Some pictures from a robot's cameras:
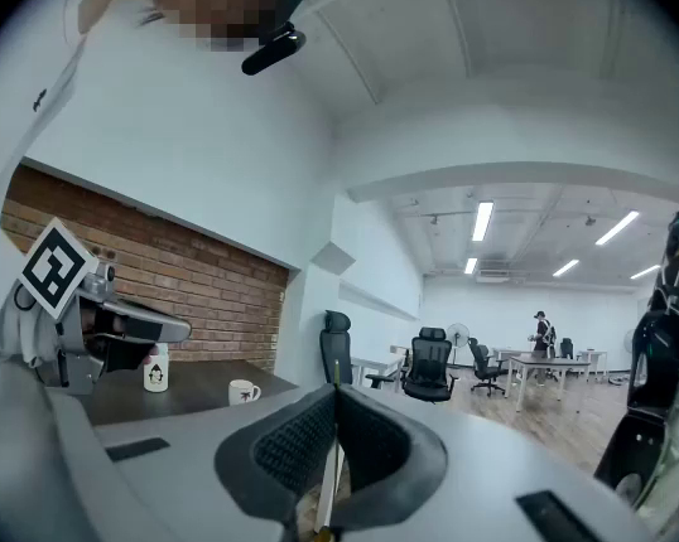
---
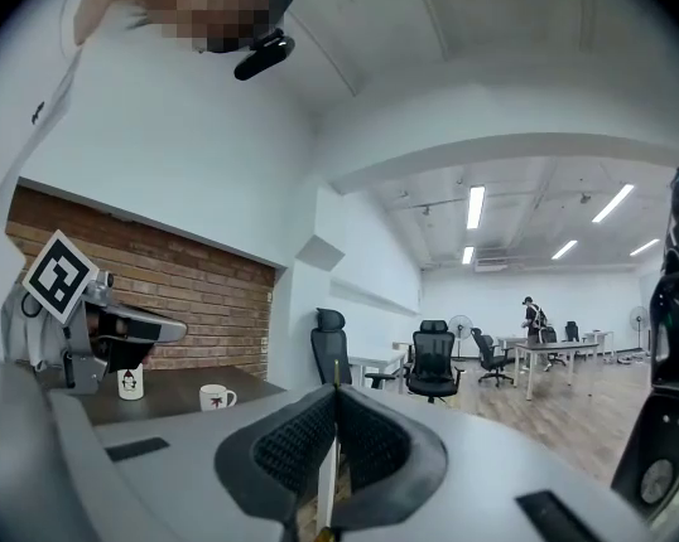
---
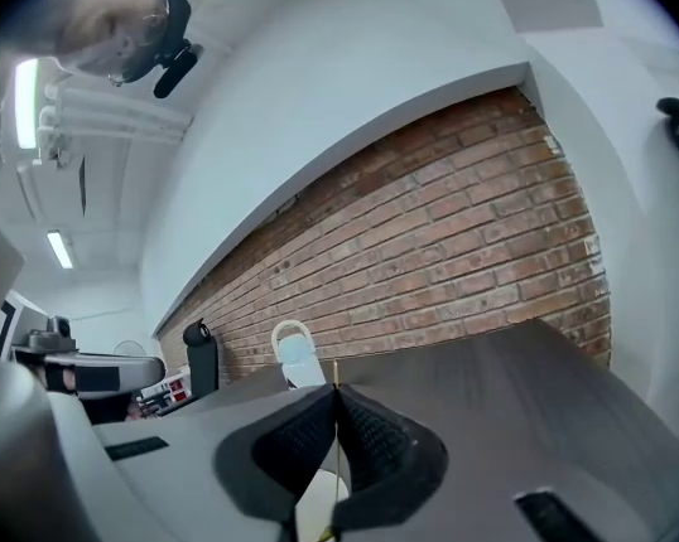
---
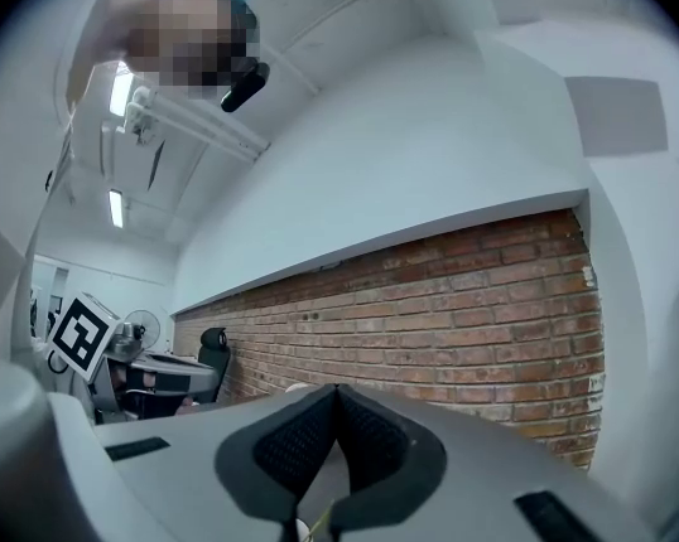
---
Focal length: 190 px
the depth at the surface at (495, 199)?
That's 42 cm.
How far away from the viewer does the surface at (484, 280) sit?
It's roughly 51 cm from the lens.
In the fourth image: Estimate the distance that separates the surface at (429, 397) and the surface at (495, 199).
Looks like 62 cm.
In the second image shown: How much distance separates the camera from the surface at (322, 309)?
Close to 129 cm.
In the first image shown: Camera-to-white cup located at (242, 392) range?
Estimated at 46 cm.
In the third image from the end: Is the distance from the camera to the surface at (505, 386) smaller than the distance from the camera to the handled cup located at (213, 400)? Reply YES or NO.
NO
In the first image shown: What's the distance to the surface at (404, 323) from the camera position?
About 432 cm.
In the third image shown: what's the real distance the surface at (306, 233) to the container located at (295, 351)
It's about 49 cm.
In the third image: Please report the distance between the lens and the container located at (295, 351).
Roughly 38 cm from the viewpoint.
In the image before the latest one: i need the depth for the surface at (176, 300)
I'd estimate 137 cm.
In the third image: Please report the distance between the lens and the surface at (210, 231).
It's about 91 cm away.
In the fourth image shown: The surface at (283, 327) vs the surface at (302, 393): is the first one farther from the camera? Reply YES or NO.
YES
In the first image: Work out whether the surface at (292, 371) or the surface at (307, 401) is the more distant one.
That would be the surface at (292, 371).
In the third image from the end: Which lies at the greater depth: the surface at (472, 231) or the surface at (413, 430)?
Probably the surface at (472, 231).
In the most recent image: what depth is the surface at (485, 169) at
Close to 45 cm.
